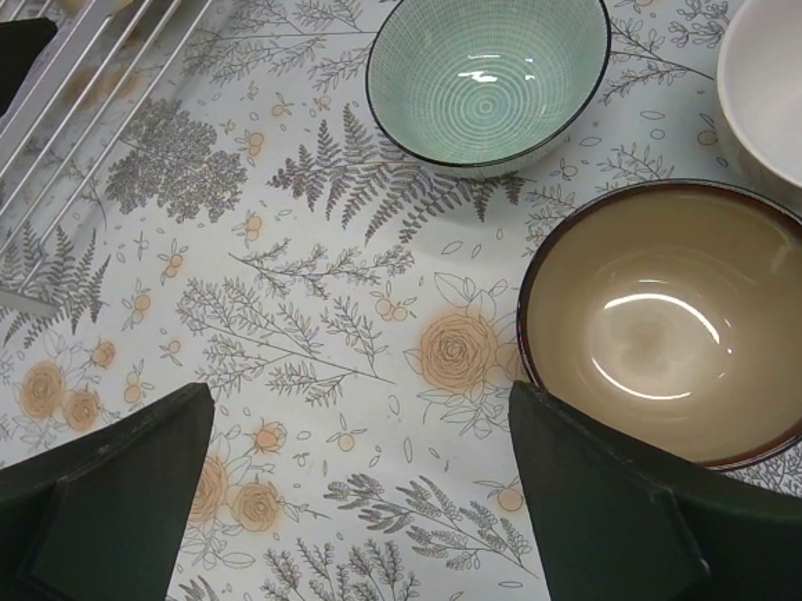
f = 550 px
Is the pale green bowl located at (481, 73) on the gripper's line, within 3.7 cm? (yes/no)
Answer: no
How far forward is the tan dark-rimmed bowl located at (663, 301), measured from the fingertips along where the gripper points? In cm, please. Number only.
Answer: 8.4
Lateral offset, tool tip to the tan dark-rimmed bowl located at (663, 301)? In cm, please.
Answer: right by 13.6
how much further does the gripper need to advance to be level with the pale green bowl located at (481, 73)
In cm, please. Number only.
Answer: 21.2
